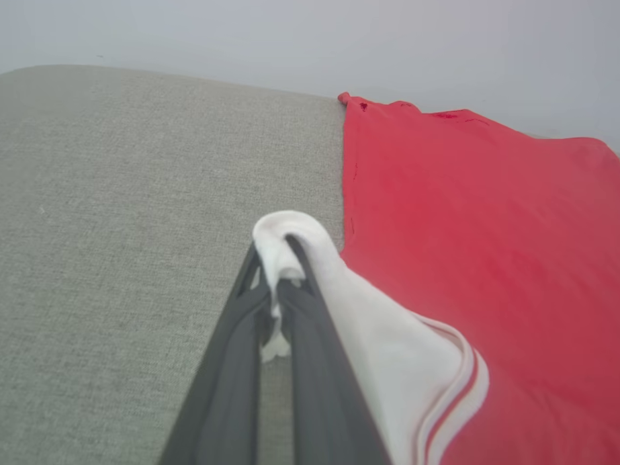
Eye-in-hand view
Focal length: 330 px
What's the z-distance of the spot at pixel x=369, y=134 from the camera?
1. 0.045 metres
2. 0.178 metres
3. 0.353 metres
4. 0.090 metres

3

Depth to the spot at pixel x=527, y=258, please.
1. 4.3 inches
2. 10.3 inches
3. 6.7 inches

2

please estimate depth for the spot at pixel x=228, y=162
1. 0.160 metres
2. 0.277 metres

2

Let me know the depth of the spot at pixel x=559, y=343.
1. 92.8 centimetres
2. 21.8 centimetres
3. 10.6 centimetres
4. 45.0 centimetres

2

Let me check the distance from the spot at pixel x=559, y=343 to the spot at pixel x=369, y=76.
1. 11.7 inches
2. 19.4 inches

2

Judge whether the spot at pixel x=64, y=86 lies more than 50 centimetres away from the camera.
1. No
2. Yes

1

